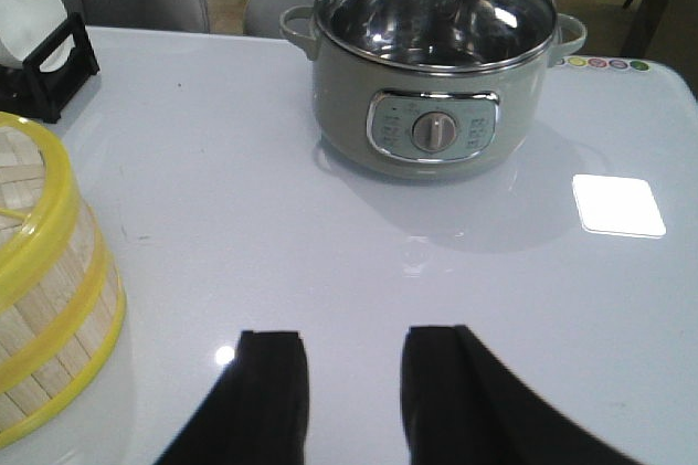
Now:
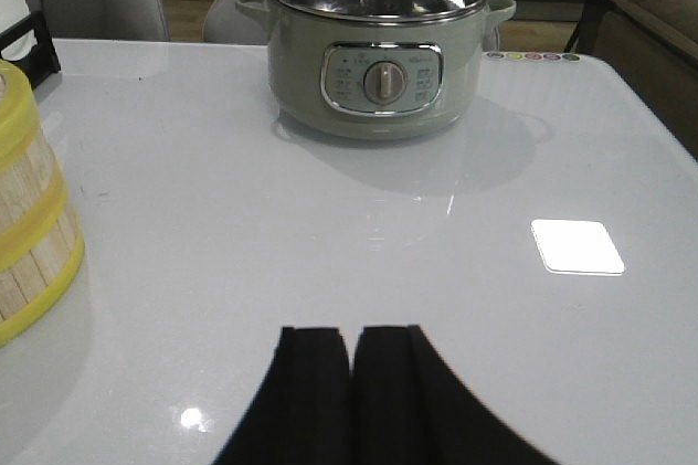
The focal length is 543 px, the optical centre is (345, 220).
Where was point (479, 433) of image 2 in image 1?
on the gripper
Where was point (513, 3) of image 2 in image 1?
[583, 32]
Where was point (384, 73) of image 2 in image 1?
[435, 123]
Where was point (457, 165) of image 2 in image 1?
[506, 212]
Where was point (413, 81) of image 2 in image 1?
[465, 130]
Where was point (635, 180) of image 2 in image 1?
[697, 241]
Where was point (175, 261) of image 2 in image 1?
[213, 325]
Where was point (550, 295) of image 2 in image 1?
[594, 392]
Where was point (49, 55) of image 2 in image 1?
[87, 57]
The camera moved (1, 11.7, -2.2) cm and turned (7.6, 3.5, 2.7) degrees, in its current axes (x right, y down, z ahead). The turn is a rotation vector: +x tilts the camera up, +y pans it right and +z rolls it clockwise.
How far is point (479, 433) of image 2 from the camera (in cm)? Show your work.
In image 1: it moves with the camera, so can't triangulate
Estimated depth: about 8.0 cm
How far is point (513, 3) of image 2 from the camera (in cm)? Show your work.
In image 1: (583, 32)
Lens distortion: small
Without the rotation = (583, 32) rotated by (-7.6, -3.5, -2.7) degrees = (530, 103)
Parallax in y = 103 - 3 = 100 px
Pixels from centre = 103 - 220 = -117 px
Depth = (focal length * move down - pixels from centre * move ahead) / parallax = (543 * 11.7 - (-117) * (-2.2)) / 100 = (6353.1 - 257.4) / 100 = 6095.7 / 100 = 61.0 cm
